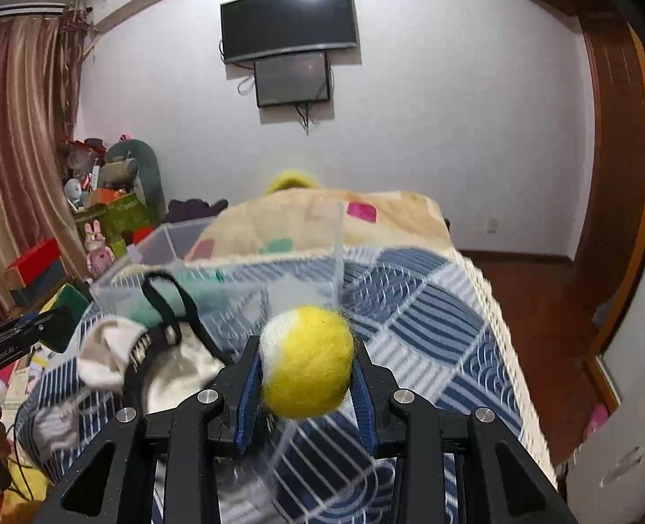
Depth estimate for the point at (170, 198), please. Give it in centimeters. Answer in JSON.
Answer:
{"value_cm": 165}
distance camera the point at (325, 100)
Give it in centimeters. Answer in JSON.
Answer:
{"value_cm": 128}
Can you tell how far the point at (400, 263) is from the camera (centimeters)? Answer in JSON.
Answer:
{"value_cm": 29}
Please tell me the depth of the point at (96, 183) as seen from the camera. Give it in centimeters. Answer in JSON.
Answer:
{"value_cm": 129}
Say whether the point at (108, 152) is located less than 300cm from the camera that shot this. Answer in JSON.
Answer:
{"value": true}
